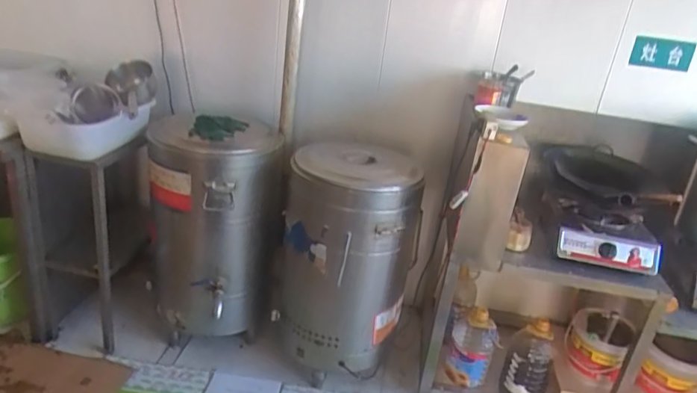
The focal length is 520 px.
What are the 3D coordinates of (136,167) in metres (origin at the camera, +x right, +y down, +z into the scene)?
(-0.845, -0.114, 2.070)

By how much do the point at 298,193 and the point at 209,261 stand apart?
40.9cm

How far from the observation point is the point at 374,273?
5.242ft

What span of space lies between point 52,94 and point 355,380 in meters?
1.291

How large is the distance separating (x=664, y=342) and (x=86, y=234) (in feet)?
5.984

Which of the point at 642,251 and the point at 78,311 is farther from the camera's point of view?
the point at 78,311

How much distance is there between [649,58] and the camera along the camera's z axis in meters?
1.757

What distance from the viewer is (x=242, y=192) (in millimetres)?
1688

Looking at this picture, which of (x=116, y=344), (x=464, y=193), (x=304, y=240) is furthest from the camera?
(x=116, y=344)

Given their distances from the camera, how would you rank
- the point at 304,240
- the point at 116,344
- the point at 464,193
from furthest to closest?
the point at 116,344, the point at 304,240, the point at 464,193

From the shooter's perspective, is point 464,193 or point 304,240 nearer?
point 464,193

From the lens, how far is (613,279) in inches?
60.05

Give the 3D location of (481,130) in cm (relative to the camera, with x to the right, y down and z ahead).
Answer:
(35.8, -17.8, 139.8)

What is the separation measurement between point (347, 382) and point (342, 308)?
28.0cm

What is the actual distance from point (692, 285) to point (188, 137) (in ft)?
5.177

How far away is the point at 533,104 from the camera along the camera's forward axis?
76.87 inches

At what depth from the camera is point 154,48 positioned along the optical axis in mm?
1958

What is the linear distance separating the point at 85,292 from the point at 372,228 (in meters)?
0.981

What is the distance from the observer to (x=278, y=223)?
168.2cm

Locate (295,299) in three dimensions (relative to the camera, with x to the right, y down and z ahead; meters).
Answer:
(-0.175, 0.336, 1.703)

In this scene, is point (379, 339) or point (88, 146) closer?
point (88, 146)

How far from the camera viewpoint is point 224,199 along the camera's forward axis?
1.604m

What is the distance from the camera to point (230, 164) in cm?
162.8
